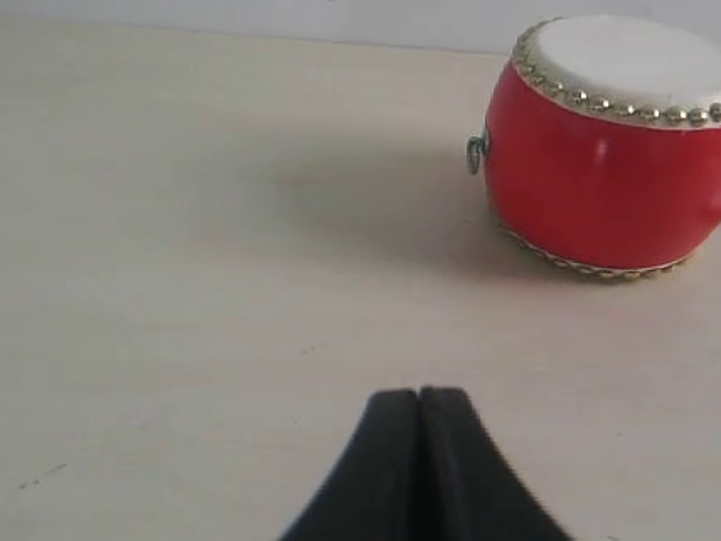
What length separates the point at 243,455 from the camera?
33.3 cm

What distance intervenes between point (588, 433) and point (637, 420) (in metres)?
0.03

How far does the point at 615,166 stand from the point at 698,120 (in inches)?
1.63

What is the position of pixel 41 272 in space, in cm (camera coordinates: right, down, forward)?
(-15.4, 0.0, 41.5)

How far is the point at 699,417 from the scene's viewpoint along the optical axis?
0.36m

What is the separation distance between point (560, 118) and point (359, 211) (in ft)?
0.44

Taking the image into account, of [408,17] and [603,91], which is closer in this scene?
[603,91]

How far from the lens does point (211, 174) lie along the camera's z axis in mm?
494

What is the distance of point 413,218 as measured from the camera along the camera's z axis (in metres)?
0.47

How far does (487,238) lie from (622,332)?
93 mm

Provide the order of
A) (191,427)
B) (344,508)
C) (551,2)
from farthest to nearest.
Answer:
(551,2)
(191,427)
(344,508)

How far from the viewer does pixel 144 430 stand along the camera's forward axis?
0.34 metres

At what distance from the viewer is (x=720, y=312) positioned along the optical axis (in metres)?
0.42

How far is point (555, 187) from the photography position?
0.40 meters

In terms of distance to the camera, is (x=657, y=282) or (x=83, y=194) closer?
(x=657, y=282)

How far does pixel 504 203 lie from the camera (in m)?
0.43

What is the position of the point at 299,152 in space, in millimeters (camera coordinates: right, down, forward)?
(-38, -74, 519)

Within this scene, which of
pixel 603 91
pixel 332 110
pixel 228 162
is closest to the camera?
pixel 603 91

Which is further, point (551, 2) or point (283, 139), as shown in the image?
point (551, 2)

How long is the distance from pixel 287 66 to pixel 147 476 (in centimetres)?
37.4

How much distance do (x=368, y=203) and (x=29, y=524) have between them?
0.807 ft

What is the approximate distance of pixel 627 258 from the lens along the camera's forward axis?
1.348 feet

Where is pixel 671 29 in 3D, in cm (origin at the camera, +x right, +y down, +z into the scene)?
(16.8, -13.0, 43.5)
